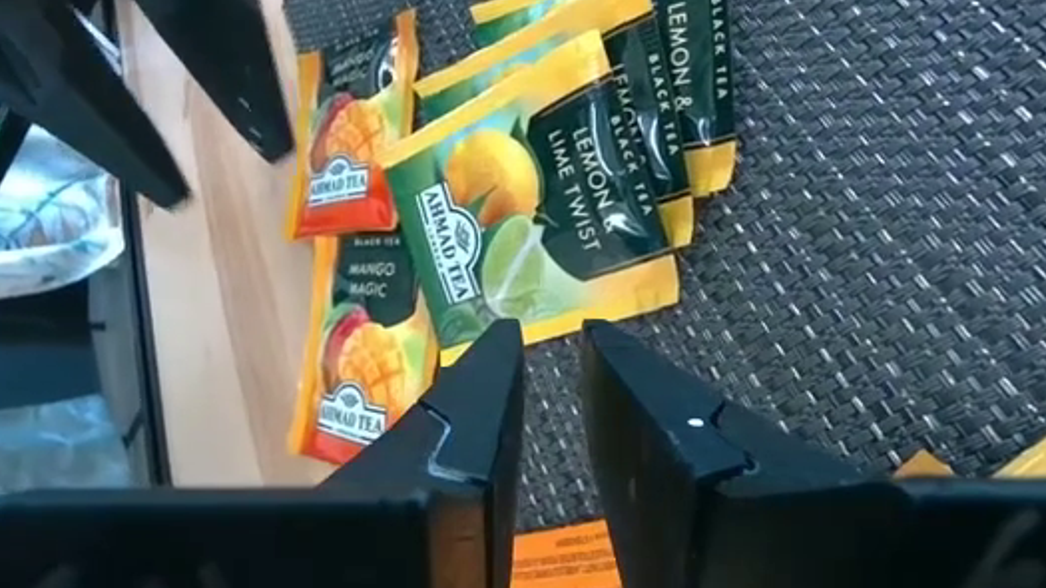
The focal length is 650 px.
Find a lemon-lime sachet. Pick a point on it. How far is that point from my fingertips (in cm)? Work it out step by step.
Where the fingertips would meet: pixel (561, 354), depth ≈ 10.9 cm
Lemon-lime sachet: pixel (515, 208), depth ≈ 16.4 cm
Ahead = object depth - fingertip depth = 16.4 - 10.9 = 5.5 cm
Right of the fingertips ≈ -0.6 cm
Down from the fingertips ≈ -2.7 cm
Straight-line distance = √(ahead² + right² + down²) = √(5.5² + (-0.6)² + (-2.7)²) = 6.2 cm
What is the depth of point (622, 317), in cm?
15.1
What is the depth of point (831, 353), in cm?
12.3
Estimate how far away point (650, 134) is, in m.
0.15
